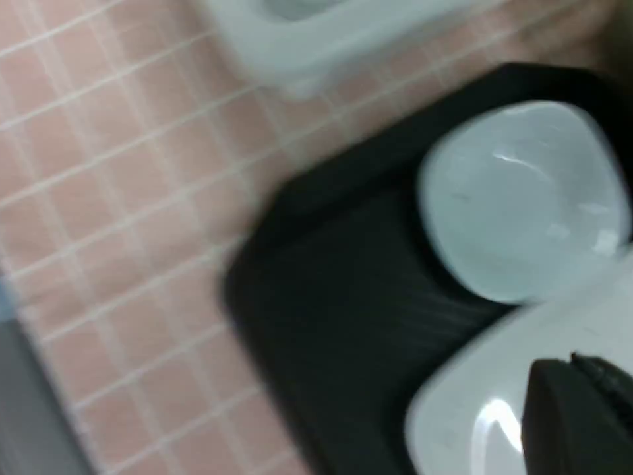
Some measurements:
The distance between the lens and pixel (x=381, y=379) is 391 millimeters.
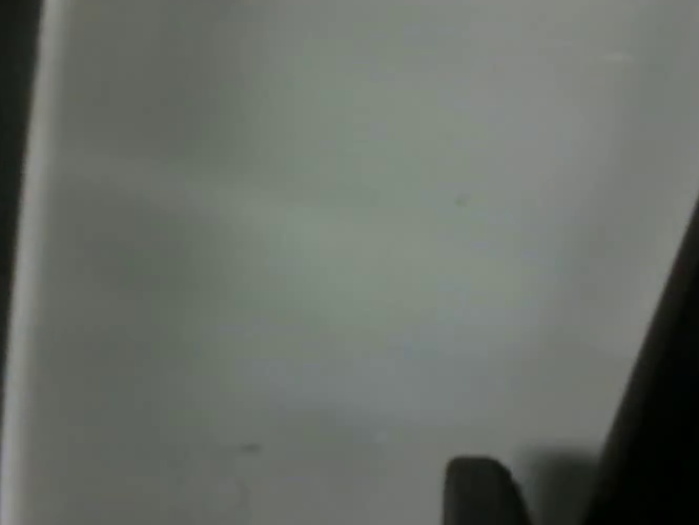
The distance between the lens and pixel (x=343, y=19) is 106 millimeters.
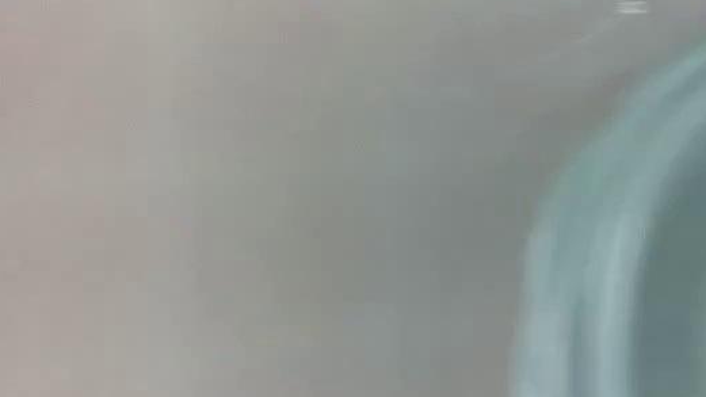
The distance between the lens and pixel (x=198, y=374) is 270 millimeters.
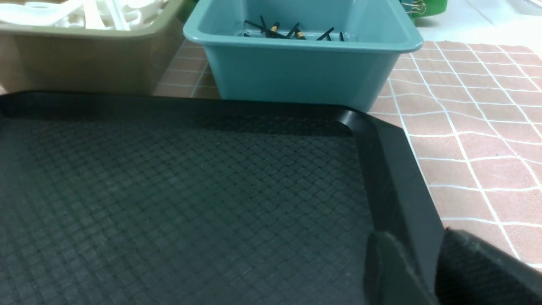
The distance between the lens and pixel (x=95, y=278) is 257 millimeters.
